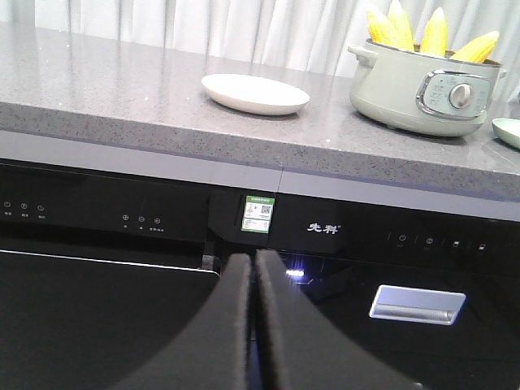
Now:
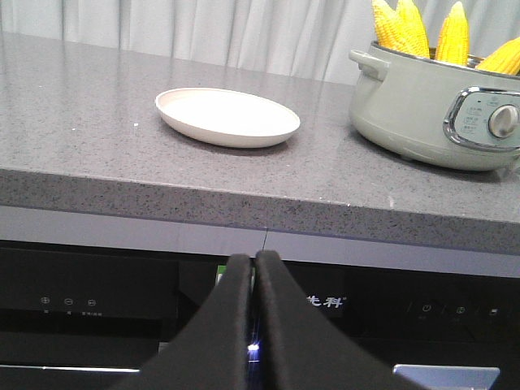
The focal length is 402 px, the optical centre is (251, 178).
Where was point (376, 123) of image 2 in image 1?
[367, 100]
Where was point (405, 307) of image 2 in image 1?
[385, 235]
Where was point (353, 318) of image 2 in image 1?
[345, 243]
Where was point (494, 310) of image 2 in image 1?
[456, 242]
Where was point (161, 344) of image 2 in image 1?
[204, 256]
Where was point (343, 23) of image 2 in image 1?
[351, 26]
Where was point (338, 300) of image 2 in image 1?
[334, 227]
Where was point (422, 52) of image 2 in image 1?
[407, 47]
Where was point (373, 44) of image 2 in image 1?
[367, 40]
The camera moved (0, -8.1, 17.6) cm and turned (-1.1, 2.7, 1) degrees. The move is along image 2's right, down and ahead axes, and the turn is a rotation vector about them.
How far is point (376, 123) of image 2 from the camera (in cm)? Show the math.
Same point in image 1: (367, 100)
Lens distortion: small
Without the rotation = (367, 100) rotated by (1.1, -2.7, -1) degrees = (346, 91)
Shift in y = 91 - 123 = -32 px
Pixels from centre = 91 - 178 = -87 px
Depth = (focal length * move down - pixels from centre * move ahead) / shift = (402 * (-8.1) - (-87) * 17.6) / (-32) = (-3256.2 - (-1531.2)) / (-32) = -1725 / (-32) = 53.9 cm
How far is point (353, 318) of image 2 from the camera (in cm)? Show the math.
Same point in image 1: (345, 243)
Lens distortion: small
Without the rotation = (345, 243) rotated by (1.1, -2.7, -1) degrees = (326, 233)
Shift in y = 233 - 318 = -85 px
Pixels from centre = 233 - 178 = 55 px
Depth = (focal length * move down - pixels from centre * move ahead) / shift = (402 * (-8.1) - 55 * 17.6) / (-85) = (-3256.2 - 968) / (-85) = -4224.2 / (-85) = 49.7 cm
